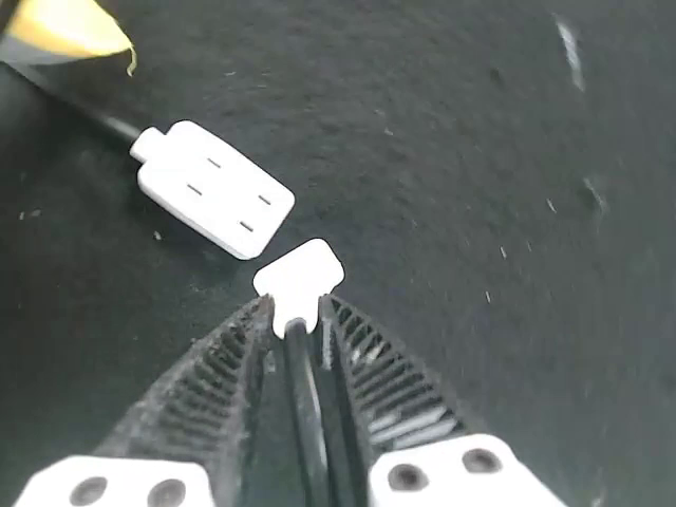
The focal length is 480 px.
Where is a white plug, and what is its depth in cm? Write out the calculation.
Location: (193, 173)
Endpoints: (139, 137), (275, 231)
Span in the image = sqrt((275 - 139)^2 + (231 - 137)^2) = 165 px
Actual span ≈ 5.7 cm
Distance from the camera = focal length * actual span / span in the image = 480 * 5.7 / 165 = 16.6 cm
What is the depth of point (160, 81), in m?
0.180
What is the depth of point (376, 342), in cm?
10.8
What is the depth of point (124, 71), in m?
0.175
